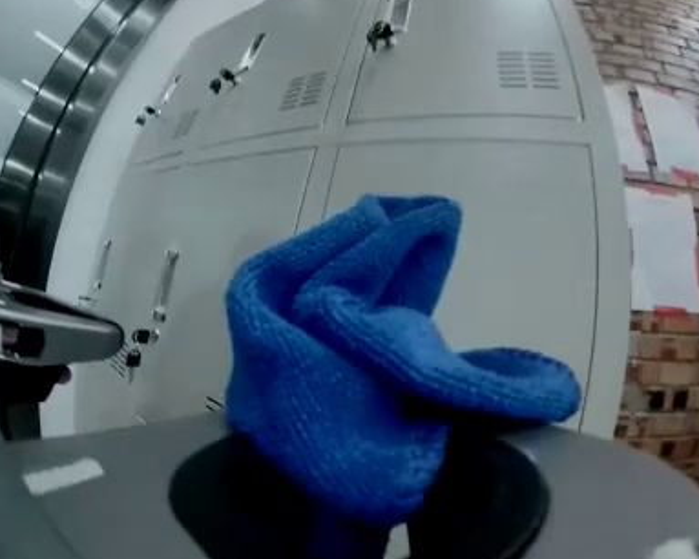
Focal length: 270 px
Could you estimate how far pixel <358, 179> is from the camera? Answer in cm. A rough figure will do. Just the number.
28
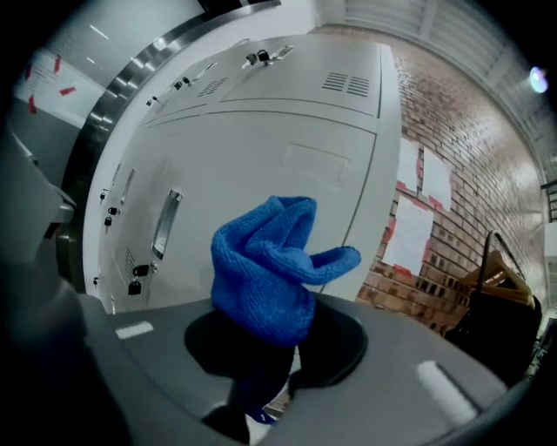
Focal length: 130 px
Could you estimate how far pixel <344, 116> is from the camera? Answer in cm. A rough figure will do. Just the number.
12
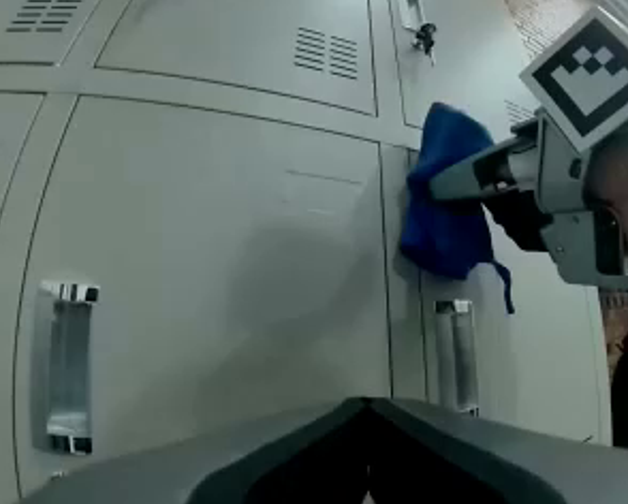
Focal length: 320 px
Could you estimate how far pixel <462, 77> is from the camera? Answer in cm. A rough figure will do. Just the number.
36
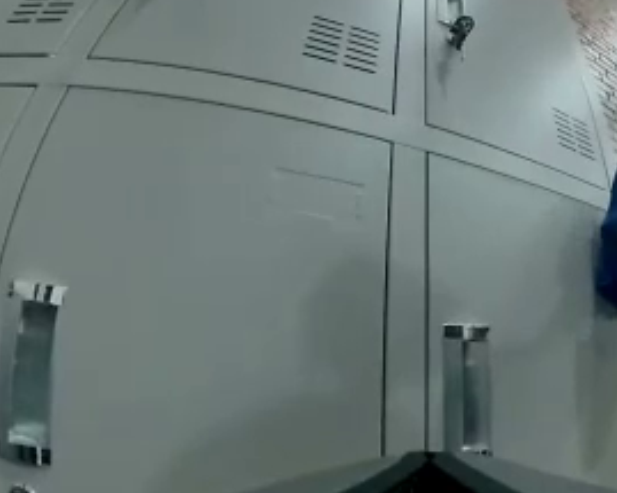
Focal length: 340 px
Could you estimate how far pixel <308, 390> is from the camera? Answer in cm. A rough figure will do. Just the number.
21
